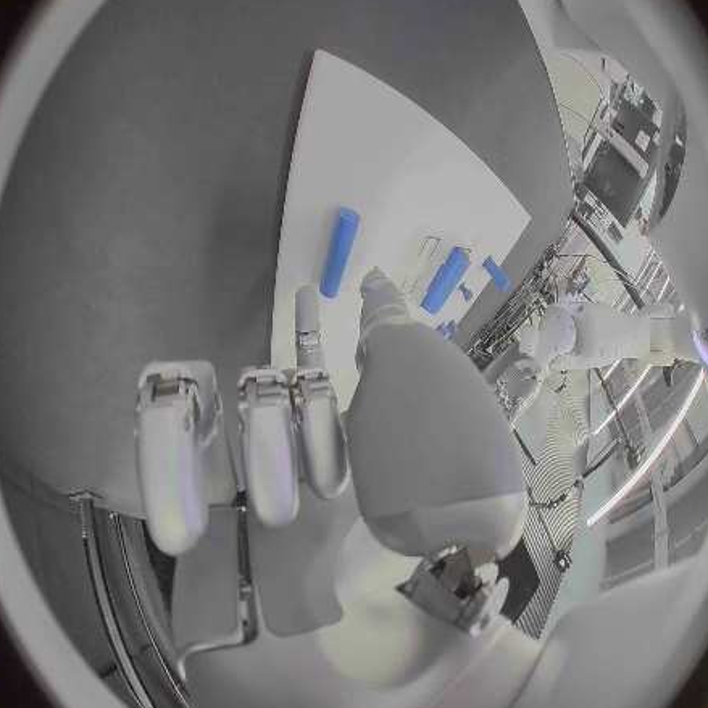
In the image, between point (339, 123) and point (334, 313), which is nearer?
point (339, 123)

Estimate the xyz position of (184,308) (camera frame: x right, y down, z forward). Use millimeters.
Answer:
(-110, -22, 116)

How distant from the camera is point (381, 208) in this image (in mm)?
136

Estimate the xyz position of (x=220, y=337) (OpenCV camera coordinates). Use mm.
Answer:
(-102, -9, 149)

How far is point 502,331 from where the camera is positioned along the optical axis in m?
0.76

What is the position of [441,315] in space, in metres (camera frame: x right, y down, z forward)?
(0.133, -0.047, 0.316)

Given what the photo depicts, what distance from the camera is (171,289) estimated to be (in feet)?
0.34

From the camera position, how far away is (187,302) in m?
0.12

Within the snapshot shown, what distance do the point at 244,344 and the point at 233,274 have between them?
2.31 inches

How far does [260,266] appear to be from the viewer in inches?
5.09

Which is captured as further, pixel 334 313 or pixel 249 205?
pixel 334 313

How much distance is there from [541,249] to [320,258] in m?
0.65

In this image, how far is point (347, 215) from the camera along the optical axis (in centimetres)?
11.8

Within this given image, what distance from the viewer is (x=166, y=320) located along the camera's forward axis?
0.11 meters

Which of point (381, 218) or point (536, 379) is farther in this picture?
point (536, 379)

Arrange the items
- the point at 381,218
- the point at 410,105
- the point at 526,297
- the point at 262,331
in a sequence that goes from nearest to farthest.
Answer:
the point at 410,105, the point at 381,218, the point at 262,331, the point at 526,297

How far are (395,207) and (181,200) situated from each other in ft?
0.44

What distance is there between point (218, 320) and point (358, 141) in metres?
0.13

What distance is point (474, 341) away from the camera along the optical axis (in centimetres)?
75.3

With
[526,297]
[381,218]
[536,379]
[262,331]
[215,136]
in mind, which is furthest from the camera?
[526,297]

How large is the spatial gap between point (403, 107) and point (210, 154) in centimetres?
10.4

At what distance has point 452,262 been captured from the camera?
0.19 metres

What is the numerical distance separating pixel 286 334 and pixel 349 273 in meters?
0.07
